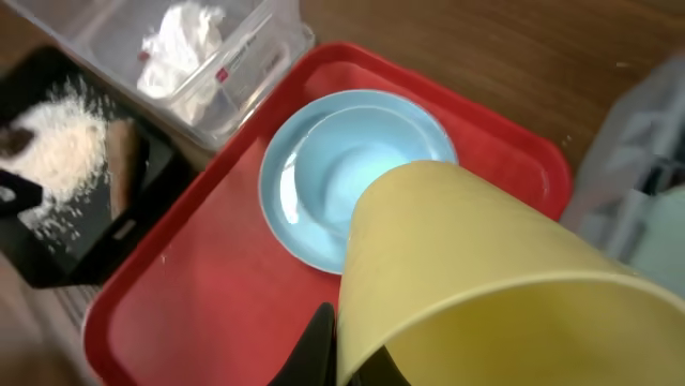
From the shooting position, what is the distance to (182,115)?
303 mm

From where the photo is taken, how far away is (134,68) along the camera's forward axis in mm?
424

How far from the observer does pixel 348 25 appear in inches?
16.32

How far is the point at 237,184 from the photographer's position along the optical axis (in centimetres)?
36.0

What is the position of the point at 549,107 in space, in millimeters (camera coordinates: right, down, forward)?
(210, -84, 343)

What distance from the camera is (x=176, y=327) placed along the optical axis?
0.320 meters

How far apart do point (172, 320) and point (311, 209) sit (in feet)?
0.544

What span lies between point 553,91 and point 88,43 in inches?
22.30

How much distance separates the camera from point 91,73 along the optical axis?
1.418 ft

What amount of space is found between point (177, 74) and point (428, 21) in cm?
29.4

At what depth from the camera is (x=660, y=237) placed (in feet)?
0.671

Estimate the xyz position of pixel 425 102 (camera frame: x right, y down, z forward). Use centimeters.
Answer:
(9.0, -9.3, 36.1)

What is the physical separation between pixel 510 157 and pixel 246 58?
0.264 m

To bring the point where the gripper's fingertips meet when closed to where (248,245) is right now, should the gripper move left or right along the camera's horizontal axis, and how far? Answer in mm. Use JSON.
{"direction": "left", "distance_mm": 87}

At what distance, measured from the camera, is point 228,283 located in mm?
327

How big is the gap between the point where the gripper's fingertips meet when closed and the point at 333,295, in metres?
0.222

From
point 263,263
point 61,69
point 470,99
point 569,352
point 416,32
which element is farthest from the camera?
point 61,69

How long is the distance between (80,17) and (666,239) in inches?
25.71

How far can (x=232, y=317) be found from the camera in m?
0.316

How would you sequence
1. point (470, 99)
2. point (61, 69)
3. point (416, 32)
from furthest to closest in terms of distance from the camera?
point (61, 69), point (416, 32), point (470, 99)

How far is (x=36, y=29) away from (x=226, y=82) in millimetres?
396

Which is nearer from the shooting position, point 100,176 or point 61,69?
point 100,176

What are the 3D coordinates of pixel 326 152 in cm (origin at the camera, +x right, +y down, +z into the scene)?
(-1.2, -3.9, 34.9)

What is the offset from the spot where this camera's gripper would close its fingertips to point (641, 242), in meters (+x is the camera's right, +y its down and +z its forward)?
(0.181, -0.005, 0.110)

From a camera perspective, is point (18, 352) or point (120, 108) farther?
point (120, 108)

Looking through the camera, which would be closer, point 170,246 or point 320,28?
point 170,246

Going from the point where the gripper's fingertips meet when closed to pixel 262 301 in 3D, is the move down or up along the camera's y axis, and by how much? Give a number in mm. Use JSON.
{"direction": "down", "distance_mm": 65}
